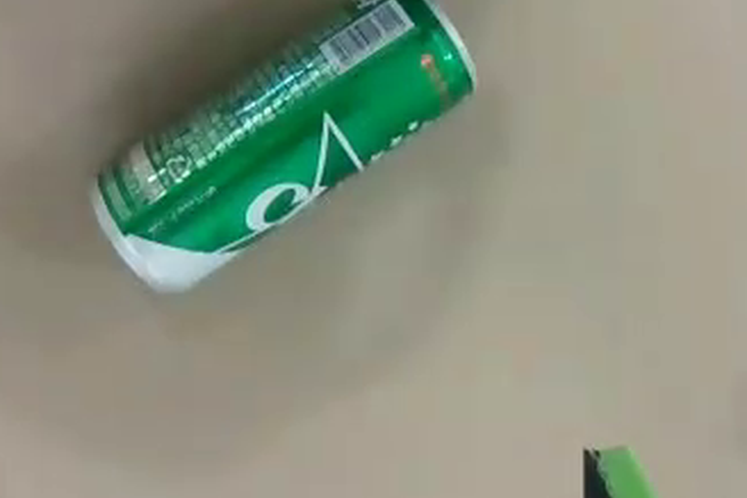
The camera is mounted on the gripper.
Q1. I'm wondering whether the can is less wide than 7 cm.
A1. Yes

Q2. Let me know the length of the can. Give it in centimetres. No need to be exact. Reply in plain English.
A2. The longest side of the can is approximately 13 cm.

